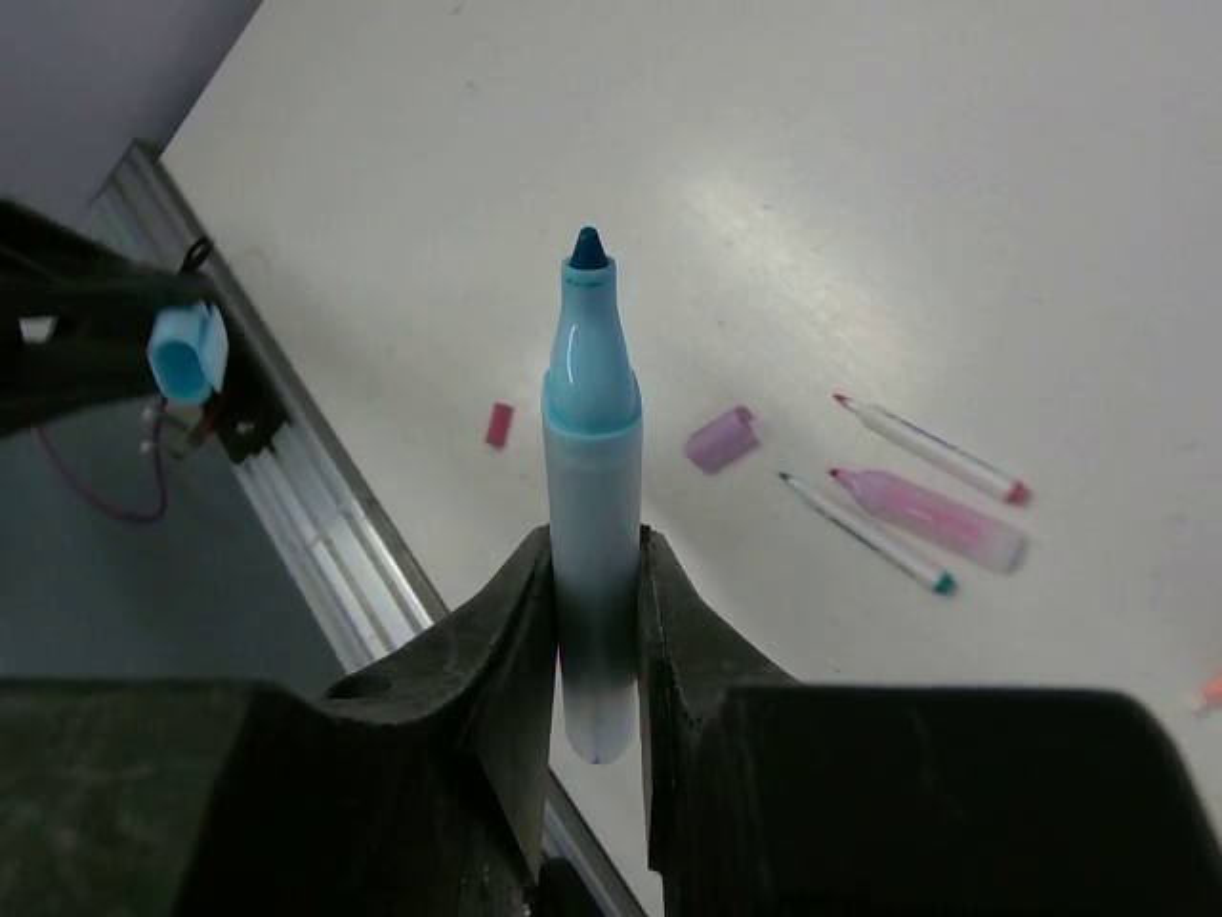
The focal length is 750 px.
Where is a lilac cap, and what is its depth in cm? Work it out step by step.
Pixel: (728, 438)
Endpoints: (691, 461), (750, 422)
Apparent size = √((750 − 691)² + (461 − 422)²) = 71 px
Physical size ≈ 4.2 cm
Distance = focal length × physical size ÷ apparent size = 750 × 4.2 ÷ 71 = 44.4 cm
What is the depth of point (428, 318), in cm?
58.2
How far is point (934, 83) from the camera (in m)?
0.435
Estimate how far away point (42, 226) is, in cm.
25.4
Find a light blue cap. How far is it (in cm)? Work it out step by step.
Pixel: (188, 342)
Endpoints: (147, 353), (228, 353)
Apparent size = 228 − 147 = 81 px
Physical size ≈ 2.7 cm
Distance = focal length × physical size ÷ apparent size = 750 × 2.7 ÷ 81 = 25.0 cm
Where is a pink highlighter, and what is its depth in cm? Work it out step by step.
Pixel: (898, 501)
Endpoints: (830, 470), (1020, 556)
Apparent size = √((1020 − 830)² + (556 − 470)²) = 209 px
Physical size ≈ 10.7 cm
Distance = focal length × physical size ÷ apparent size = 750 × 10.7 ÷ 209 = 38.4 cm
